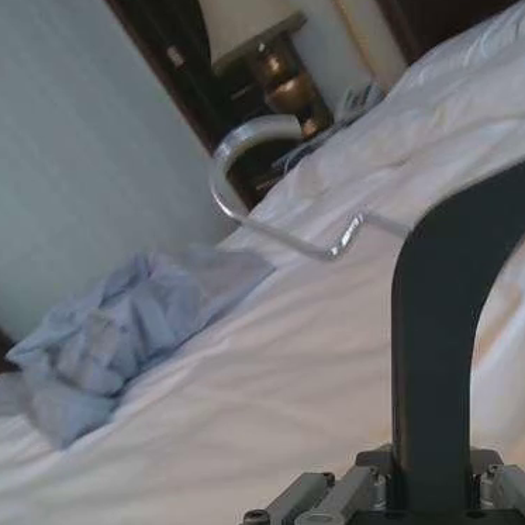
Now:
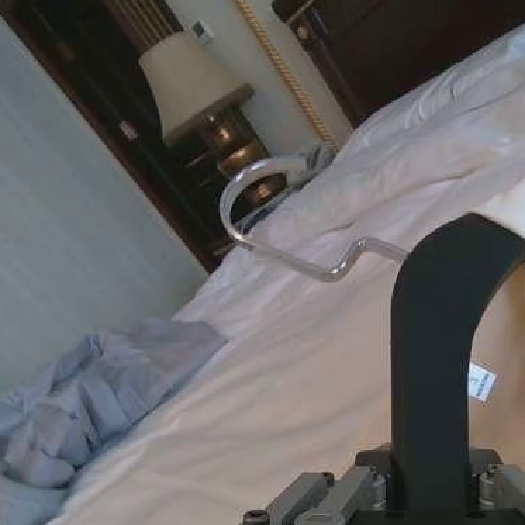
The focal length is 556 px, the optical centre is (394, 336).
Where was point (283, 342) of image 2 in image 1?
[336, 271]
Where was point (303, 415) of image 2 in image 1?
[359, 341]
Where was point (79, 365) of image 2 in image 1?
[128, 283]
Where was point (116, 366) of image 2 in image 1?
[165, 285]
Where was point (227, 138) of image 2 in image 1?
[276, 69]
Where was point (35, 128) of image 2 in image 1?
[84, 48]
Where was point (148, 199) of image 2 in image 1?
[192, 129]
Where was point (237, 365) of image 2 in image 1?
[287, 291]
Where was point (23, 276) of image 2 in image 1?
[68, 199]
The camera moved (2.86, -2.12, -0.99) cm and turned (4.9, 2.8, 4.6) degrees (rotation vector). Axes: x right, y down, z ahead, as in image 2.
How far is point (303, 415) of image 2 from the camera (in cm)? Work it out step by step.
In image 1: (359, 341)
Lens distortion: small
With the camera's turn undone = (359, 341) rotated by (-4.9, -2.8, -4.6) degrees = (334, 393)
Disparity in x = 334 - 303 = 31 px
Pixels from centre = 334 - 394 = -60 px
Depth = (focal length * move right - pixels from centre * move ahead) / disparity = (556 * 2.86 - (-60) * (-0.99)) / 31 = (1590.16 - 59.4) / 31 = 1530.76 / 31 = 49.4 cm
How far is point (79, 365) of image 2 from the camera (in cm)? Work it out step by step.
In image 1: (128, 283)
Lens distortion: small
With the camera's turn undone = (128, 283) rotated by (-4.9, -2.8, -4.6) degrees = (93, 353)
Disparity in x = 93 - 79 = 14 px
Pixels from centre = 93 - 394 = -301 px
Depth = (focal length * move right - pixels from centre * move ahead) / disparity = (556 * 2.86 - (-301) * (-0.99)) / 14 = (1590.16 - 297.99) / 14 = 1292.17 / 14 = 92.3 cm
